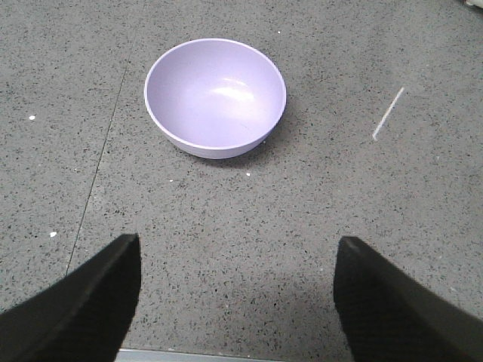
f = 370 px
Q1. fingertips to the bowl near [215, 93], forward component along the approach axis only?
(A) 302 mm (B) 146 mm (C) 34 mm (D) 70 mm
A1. (A)

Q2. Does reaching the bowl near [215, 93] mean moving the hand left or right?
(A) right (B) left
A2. (B)

